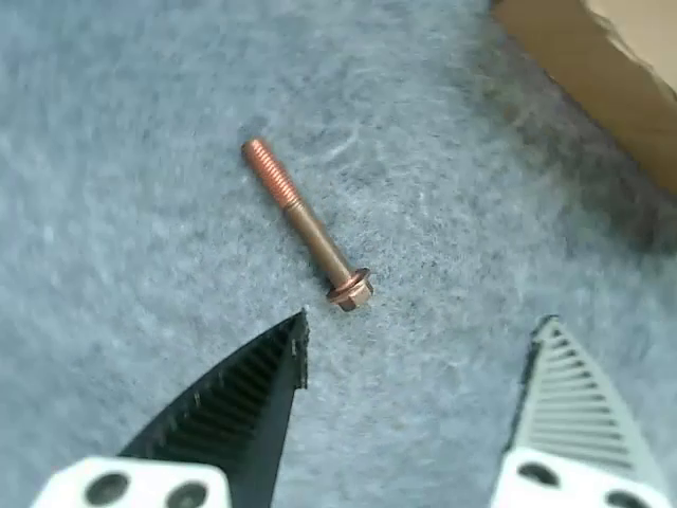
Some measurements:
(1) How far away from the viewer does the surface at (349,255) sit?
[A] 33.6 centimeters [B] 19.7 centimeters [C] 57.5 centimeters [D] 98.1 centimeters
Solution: B
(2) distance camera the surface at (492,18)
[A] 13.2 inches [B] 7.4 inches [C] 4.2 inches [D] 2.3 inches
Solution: B
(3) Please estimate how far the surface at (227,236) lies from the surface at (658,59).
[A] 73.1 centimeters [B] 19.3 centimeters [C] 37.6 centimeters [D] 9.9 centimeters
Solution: B
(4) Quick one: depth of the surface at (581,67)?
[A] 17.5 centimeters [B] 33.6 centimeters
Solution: A
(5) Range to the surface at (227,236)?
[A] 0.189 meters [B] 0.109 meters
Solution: A
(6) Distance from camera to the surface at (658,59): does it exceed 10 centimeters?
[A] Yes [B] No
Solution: A
